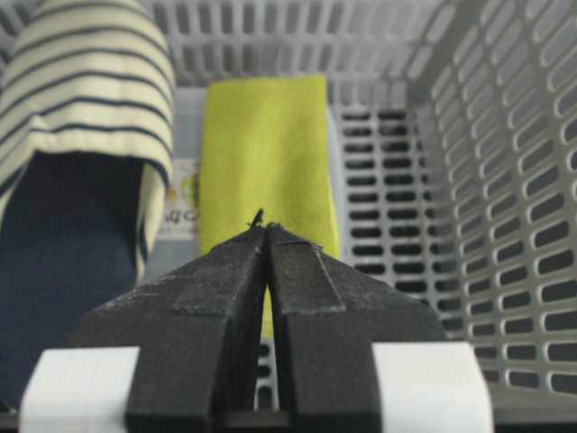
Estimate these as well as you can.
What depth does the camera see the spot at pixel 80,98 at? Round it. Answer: Maybe 0.31 metres.
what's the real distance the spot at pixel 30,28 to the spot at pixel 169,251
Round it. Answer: About 0.16 metres apart.
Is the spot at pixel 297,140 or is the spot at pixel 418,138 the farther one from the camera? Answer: It would be the spot at pixel 418,138.
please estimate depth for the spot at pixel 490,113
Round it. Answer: Looks like 0.39 metres.
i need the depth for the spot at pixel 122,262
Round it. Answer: 0.33 metres, roughly.
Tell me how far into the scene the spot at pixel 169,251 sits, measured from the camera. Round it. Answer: Looks like 0.35 metres.
